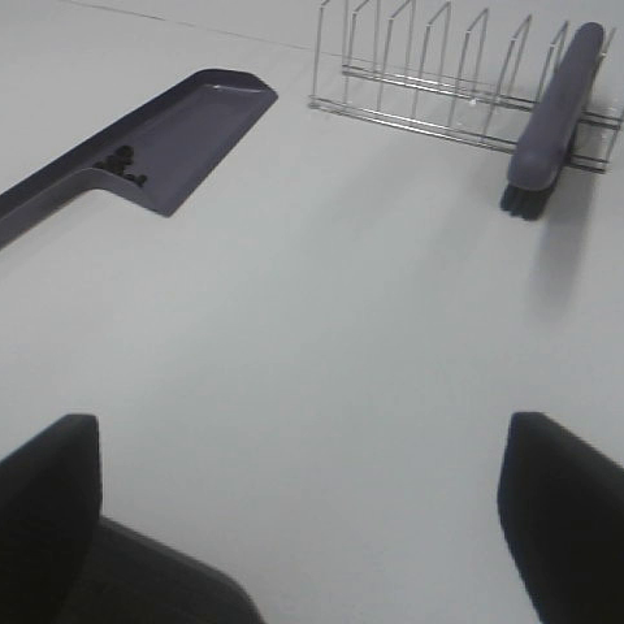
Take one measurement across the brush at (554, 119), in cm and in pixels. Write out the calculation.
Actual span: about 3.5 cm
Edge pixels: (533, 109), (576, 129)
Apparent span = sqrt((576 - 533)^2 + (129 - 109)^2) = 47 px
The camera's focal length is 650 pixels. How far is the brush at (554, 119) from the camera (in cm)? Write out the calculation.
Depth = focal length * actual span / apparent span = 650 * 3.5 / 47 = 48.4 cm
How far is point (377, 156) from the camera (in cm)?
63.5
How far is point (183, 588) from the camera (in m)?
0.338
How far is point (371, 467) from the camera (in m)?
0.403
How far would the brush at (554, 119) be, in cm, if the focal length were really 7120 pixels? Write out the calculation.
Depth = focal length * actual span / apparent span = 7120 * 3.5 / 47 = 530.2 cm
